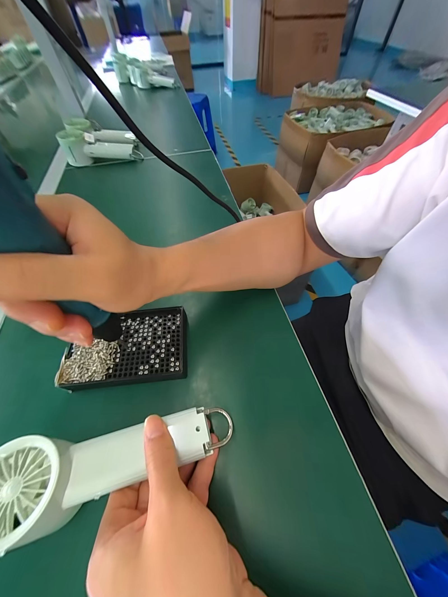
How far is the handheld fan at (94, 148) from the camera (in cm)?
53.8
